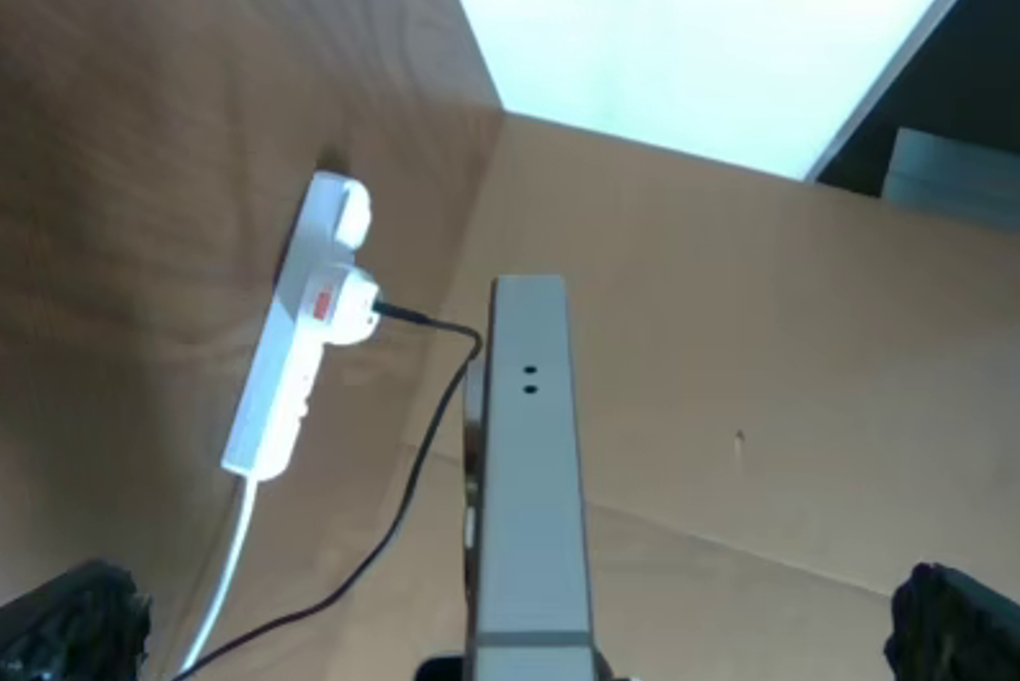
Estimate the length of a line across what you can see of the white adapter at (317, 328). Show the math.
Actual size: about 20.5 cm
Opposite edges: (272, 477), (361, 187)
Apparent size = sqrt((361 - 272)^2 + (477 - 187)^2) = 303 px
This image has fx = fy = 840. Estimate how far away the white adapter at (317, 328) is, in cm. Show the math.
Distance = focal length * actual size / apparent size = 840 * 20.5 / 303 = 56.8 cm
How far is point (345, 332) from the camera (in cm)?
54.8
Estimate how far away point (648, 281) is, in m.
0.929
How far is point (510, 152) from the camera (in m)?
0.981
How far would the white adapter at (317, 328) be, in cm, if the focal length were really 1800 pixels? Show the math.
Distance = focal length * actual size / apparent size = 1800 * 20.5 / 303 = 121.8 cm
